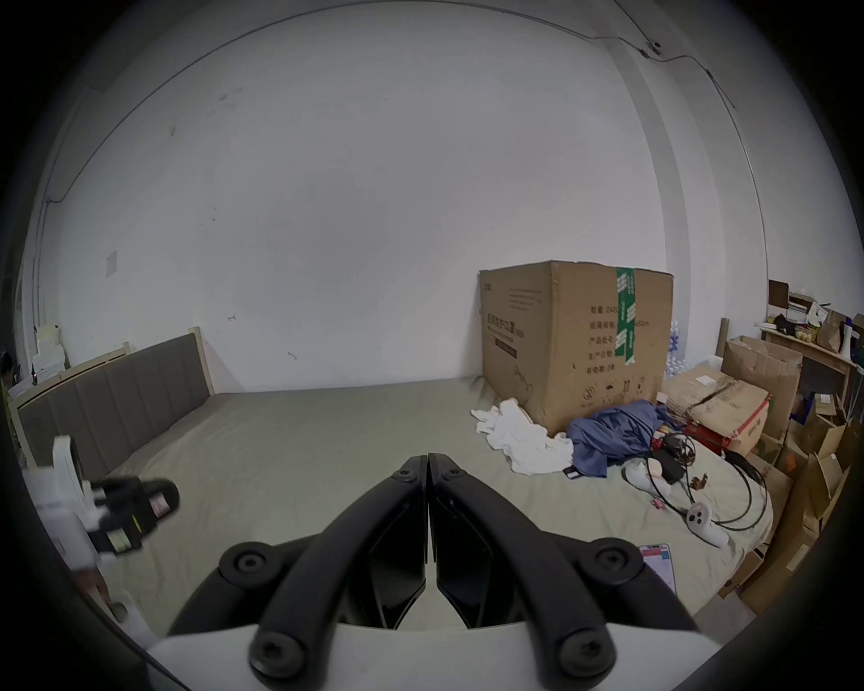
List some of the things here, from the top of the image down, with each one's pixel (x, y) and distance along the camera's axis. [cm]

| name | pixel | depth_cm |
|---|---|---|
| large brown cardboard box | [566, 341] | 58.7 |
| dark blue cloth | [614, 434] | 52.5 |
| white cloth | [528, 446] | 58.6 |

